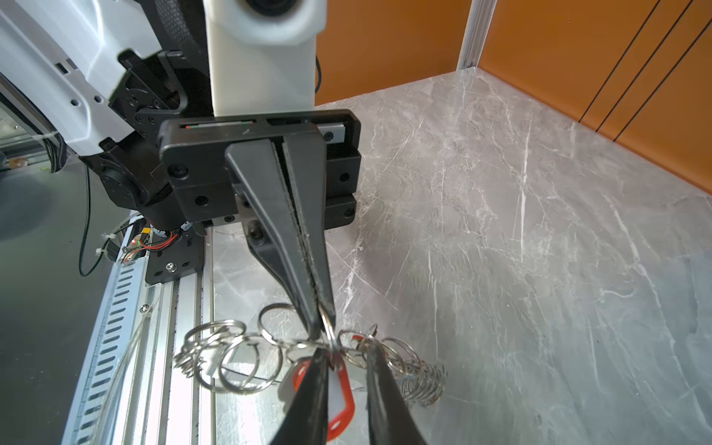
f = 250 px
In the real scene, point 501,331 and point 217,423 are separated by 30 centimeters, point to point.
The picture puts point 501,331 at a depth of 27 centimeters.
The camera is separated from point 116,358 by 28 centimeters.
